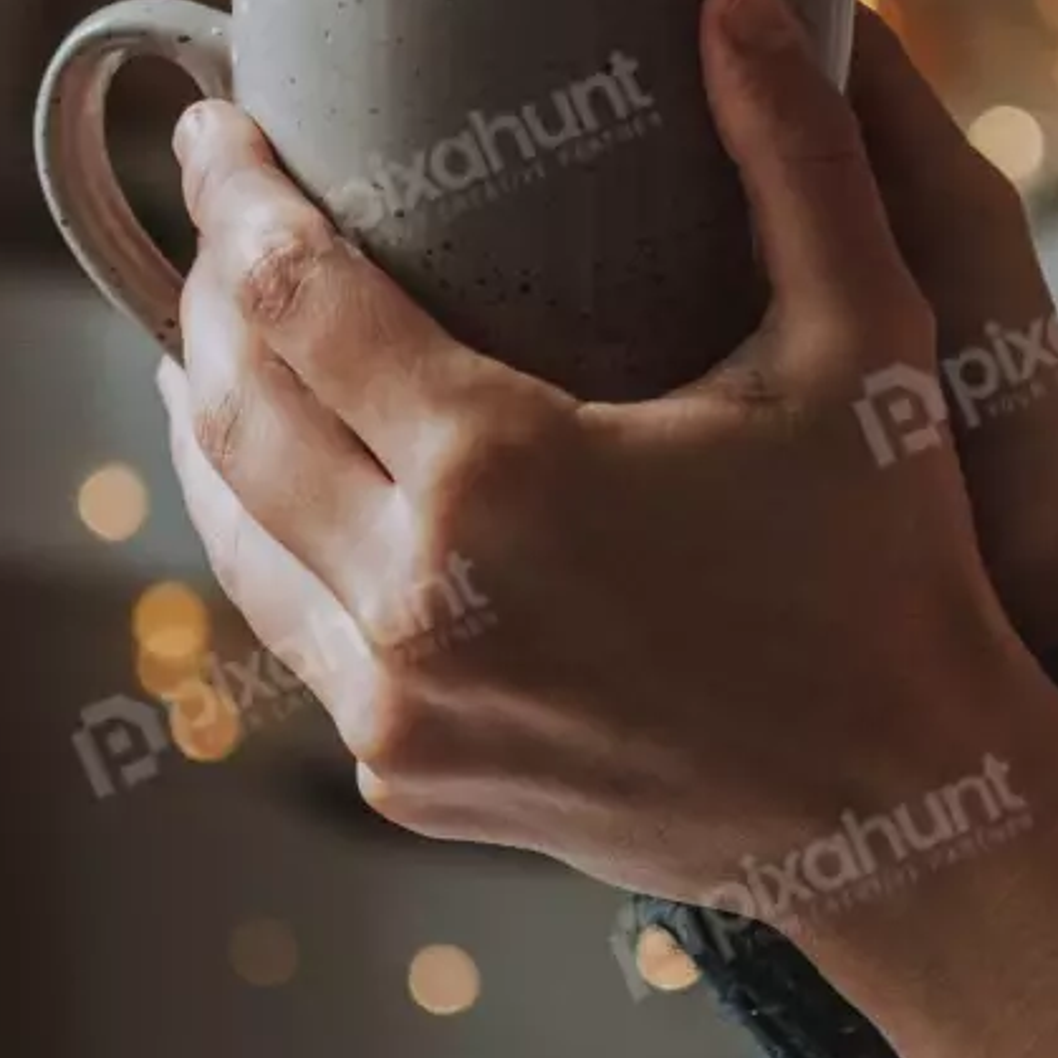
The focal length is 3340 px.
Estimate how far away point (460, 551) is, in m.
0.464
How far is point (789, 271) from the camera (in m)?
0.487
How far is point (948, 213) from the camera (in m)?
0.568
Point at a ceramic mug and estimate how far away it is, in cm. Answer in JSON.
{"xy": [488, 87], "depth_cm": 47.3}
